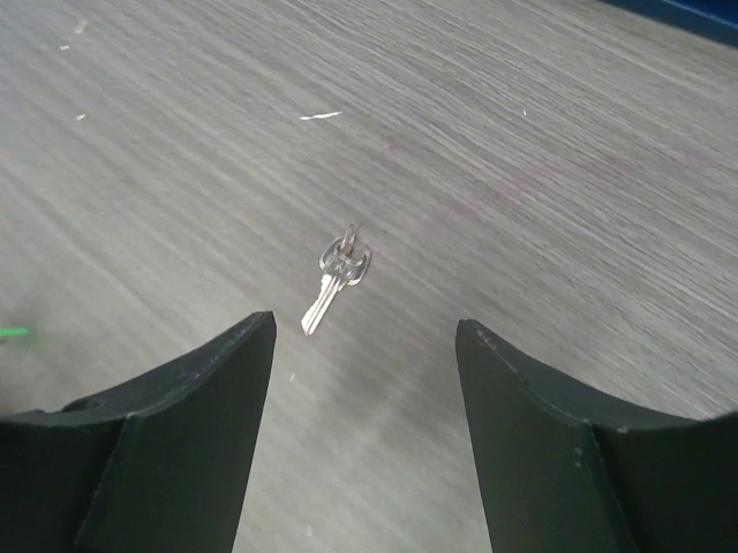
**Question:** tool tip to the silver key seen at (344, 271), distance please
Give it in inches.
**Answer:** ~3.6 in.

